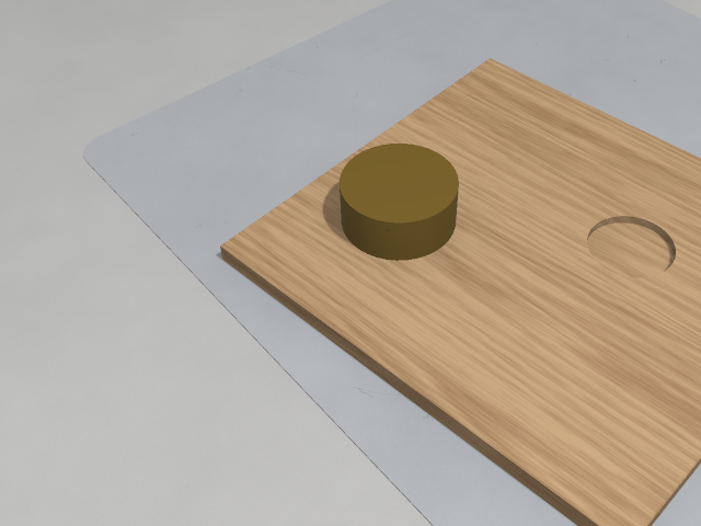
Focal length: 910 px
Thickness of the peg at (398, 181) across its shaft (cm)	4.6
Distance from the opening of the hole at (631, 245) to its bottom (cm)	0.4
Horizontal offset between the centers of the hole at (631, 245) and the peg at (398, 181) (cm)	9.0
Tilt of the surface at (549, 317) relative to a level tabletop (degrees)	0
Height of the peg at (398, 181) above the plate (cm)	2.0
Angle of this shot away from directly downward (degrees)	43
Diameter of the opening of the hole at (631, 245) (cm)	3.3
